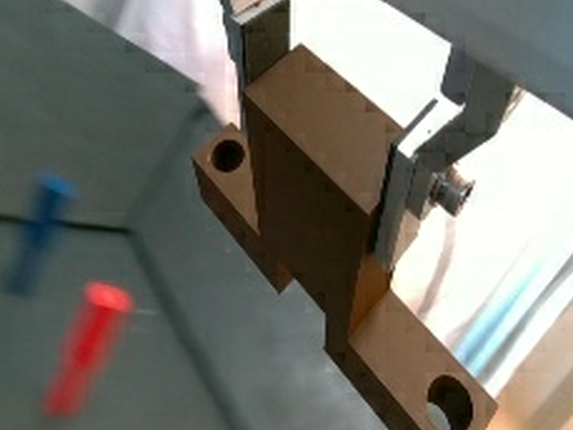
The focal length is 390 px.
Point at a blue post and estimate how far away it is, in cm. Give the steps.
Pixel: (56, 193)
Edges: (25, 290), (58, 177)
Apparent span = √((58 - 25)² + (290 - 177)²) = 118 px
Actual span ≈ 10.7 cm
Depth = focal length × actual span / apparent span = 390 × 10.7 / 118 = 35.4 cm
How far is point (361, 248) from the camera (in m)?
0.131
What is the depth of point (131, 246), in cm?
55.4
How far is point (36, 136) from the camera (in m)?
0.449
